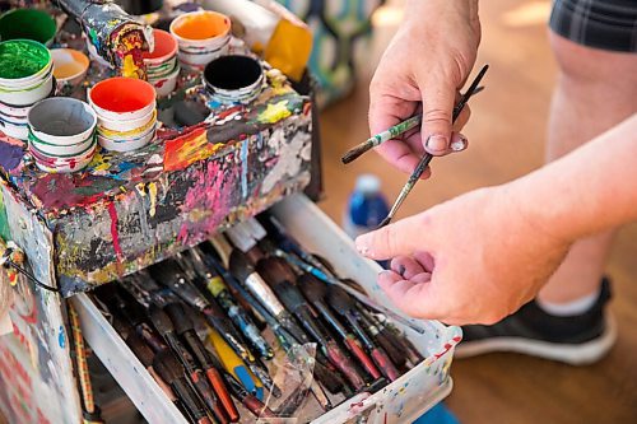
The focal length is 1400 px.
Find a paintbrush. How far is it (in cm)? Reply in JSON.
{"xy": [429, 155], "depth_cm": 137.5}
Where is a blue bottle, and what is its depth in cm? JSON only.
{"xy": [365, 206], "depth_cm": 199.1}
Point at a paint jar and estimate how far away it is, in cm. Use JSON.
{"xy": [61, 134], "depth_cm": 136.0}
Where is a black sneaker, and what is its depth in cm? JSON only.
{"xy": [547, 334], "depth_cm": 197.1}
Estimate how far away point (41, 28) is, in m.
1.485
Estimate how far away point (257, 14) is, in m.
1.561
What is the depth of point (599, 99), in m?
1.737
